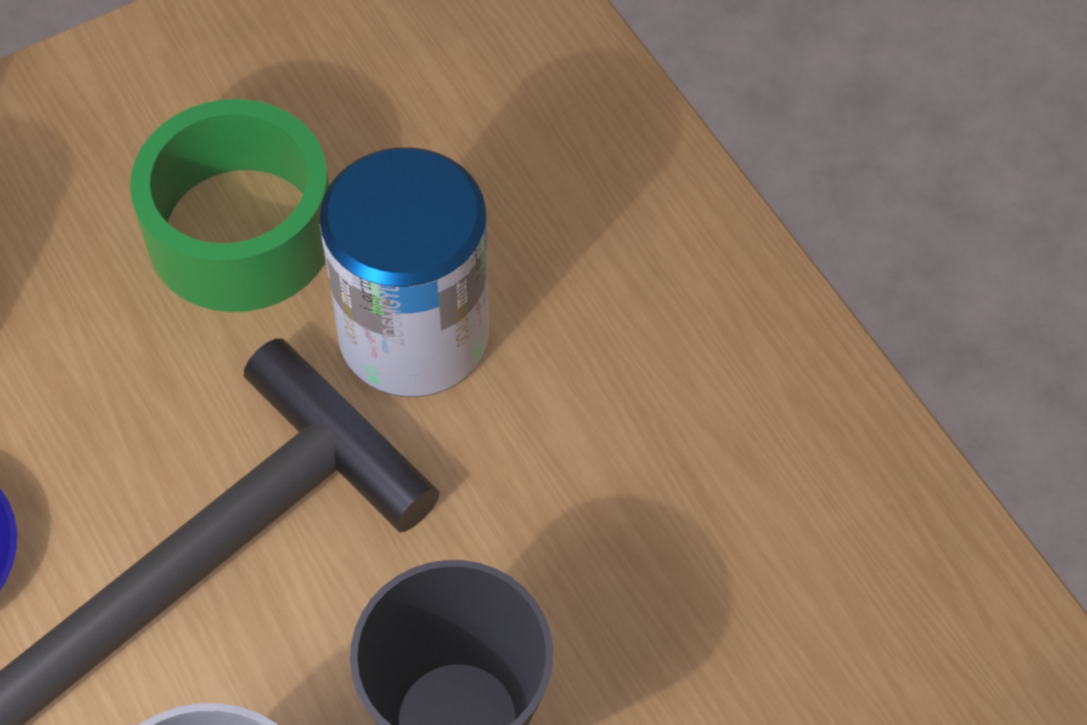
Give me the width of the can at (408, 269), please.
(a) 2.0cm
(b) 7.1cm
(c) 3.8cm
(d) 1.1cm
(b)
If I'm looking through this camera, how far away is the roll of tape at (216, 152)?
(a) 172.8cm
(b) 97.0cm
(b)
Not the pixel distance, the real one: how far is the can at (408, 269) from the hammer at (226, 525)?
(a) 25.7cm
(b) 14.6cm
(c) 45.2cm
(b)
